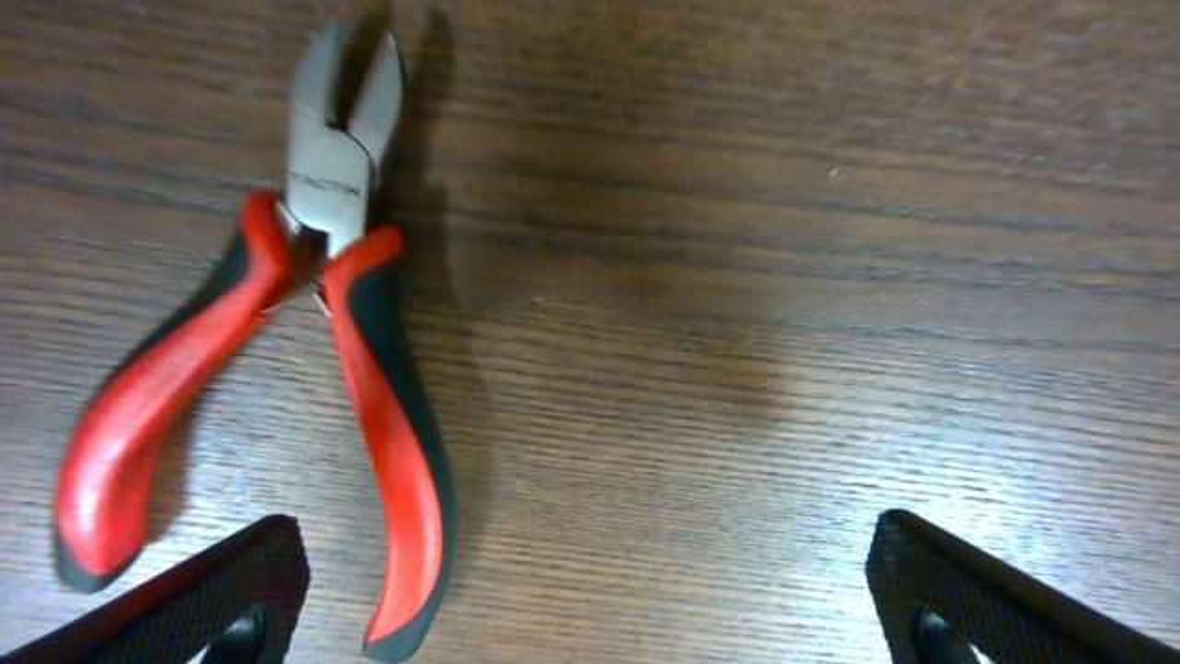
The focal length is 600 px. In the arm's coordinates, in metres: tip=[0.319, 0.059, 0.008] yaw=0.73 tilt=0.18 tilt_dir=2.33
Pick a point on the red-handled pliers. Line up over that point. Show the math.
Red-handled pliers: pixel (332, 220)
Spot straight below the gripper: (587, 482)
Error right in the picture ≈ -0.038 m
Error up in the picture ≈ 0.050 m
Picture right, in the arm's axes = (cos(yaw), sin(yaw)) = (cos(0.73), sin(0.73)) = (0.745, 0.667)
Picture up, in the arm's axes = (-sin(yaw), cos(yaw)) = (-0.667, 0.745)
Move = error right * picture right + error up * picture up = -0.038 * (0.745, 0.667) + 0.050 * (-0.667, 0.745) = (-0.062, 0.012) m
New position = tip + move = (0.319, 0.059) + (-0.062, 0.012) = (0.257, 0.071) m
Length of the move = sqrt((-0.062)^2 + 0.012^2) = 0.063 m
Lined up before moving (within 0.02 m)? 0.063 >= 0.02, so no
